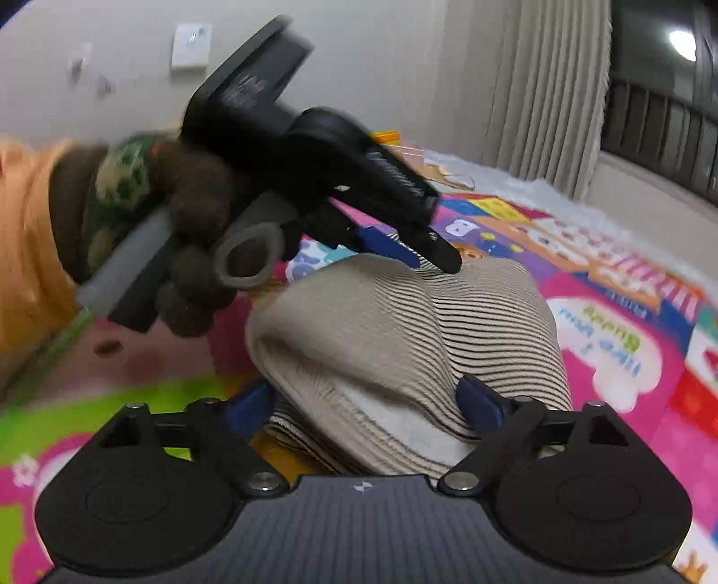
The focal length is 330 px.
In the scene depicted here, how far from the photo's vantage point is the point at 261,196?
0.143 m

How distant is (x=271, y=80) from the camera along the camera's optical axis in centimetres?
12.8

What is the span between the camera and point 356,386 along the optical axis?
0.121 meters

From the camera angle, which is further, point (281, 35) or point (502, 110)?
point (502, 110)

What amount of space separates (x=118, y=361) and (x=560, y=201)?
1.050 meters

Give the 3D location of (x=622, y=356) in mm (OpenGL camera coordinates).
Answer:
(234, -47, -232)

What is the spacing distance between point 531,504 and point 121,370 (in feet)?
0.711

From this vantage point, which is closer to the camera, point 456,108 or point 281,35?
point 281,35

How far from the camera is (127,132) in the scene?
780mm

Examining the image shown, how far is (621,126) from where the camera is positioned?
4.240 ft

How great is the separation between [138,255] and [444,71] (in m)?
1.755

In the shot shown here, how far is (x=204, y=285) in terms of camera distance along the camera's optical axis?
126 millimetres

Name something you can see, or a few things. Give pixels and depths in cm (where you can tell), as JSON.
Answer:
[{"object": "garment", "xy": [449, 324]}, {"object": "mat", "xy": [628, 315], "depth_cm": 28.9}]

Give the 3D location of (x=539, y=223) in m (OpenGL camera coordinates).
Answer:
(0.333, 0.152, -0.557)

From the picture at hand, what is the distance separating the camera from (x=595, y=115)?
1.277 metres

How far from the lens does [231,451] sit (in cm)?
6.4

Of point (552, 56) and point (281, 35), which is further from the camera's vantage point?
point (552, 56)

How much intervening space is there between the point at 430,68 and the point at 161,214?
1656 mm
